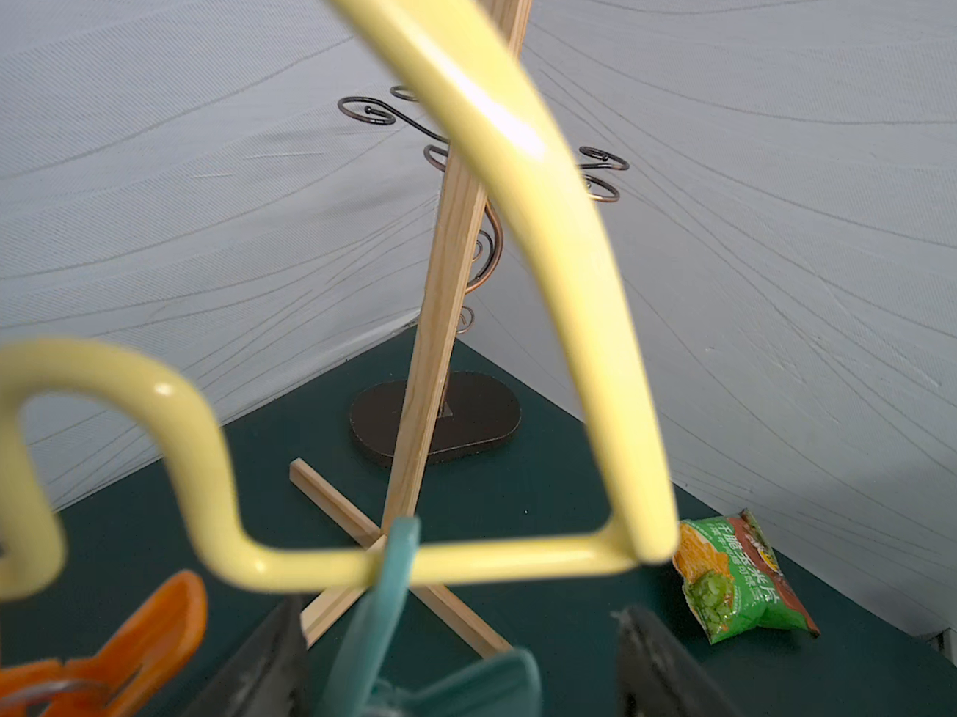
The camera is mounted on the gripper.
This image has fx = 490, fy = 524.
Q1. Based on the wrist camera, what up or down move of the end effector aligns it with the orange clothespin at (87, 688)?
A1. 2.0 centimeters down.

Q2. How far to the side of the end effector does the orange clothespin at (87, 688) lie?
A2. 8.1 centimeters left.

